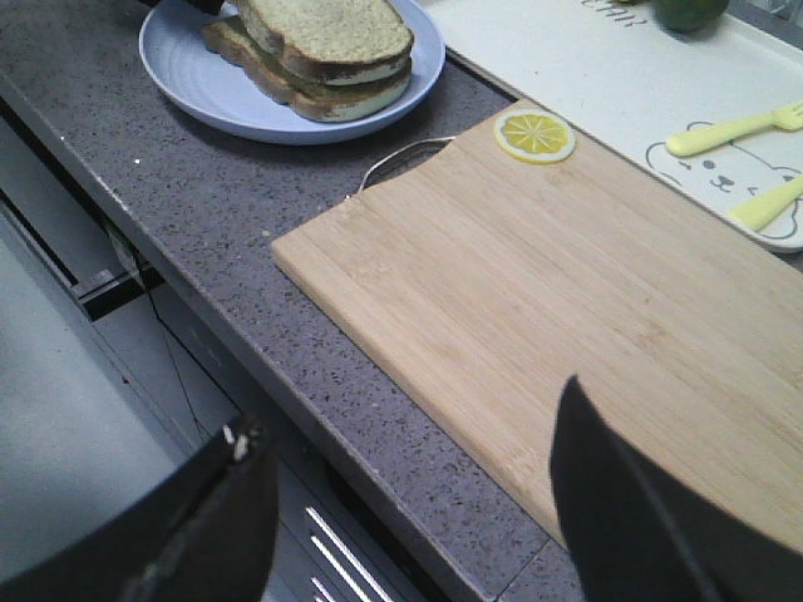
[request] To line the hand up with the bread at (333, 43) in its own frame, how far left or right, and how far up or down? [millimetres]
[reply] 50 mm to the left / 78 mm up
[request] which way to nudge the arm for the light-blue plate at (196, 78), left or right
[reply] Left
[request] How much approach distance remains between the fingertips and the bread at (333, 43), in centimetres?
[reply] ~36 cm
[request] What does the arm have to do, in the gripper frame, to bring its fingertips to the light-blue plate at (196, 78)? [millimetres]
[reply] 158 mm to the left / 53 mm up / 397 mm forward
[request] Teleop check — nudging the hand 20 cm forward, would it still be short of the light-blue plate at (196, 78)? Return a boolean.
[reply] True
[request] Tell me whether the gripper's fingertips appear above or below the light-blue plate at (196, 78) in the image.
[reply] Below
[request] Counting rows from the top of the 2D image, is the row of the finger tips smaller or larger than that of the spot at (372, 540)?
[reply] Smaller
